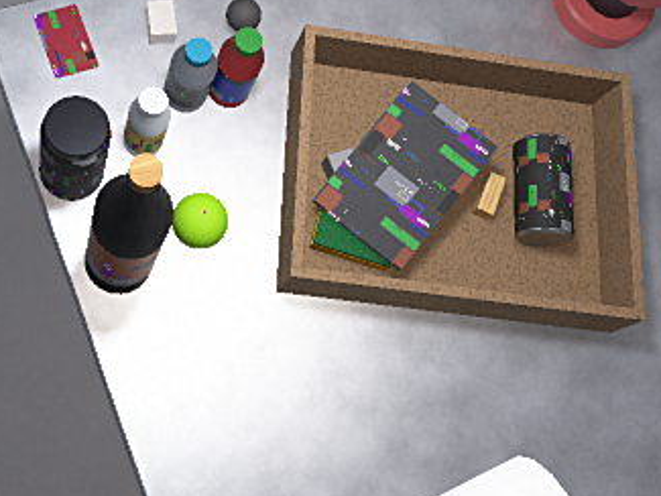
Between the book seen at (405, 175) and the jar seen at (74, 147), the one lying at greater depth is the book.
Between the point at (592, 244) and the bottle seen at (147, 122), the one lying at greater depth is the point at (592, 244).
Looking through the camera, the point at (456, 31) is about 4.4 feet away.
